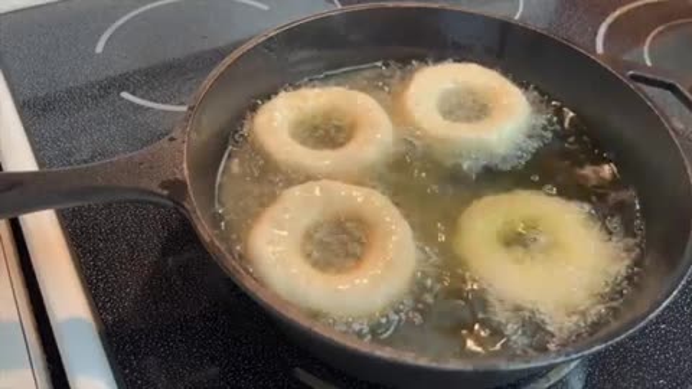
<question>What is the distance between the camera and the donut located at (538, 252), in centimeters?</question>
<answer>The estimated depth of the donut located at (538, 252) from the camera is 70.1 cm.</answer>
<question>In this picture, how far from the camera is the spot at pixel (169, 72), in centimeters?</question>
<answer>Relative to the camera, the spot at pixel (169, 72) sits at a depth of 84.7 cm.</answer>
<question>Are the camera and the spot at pixel (172, 71) separated by more than 100 cm?</question>
<answer>no</answer>
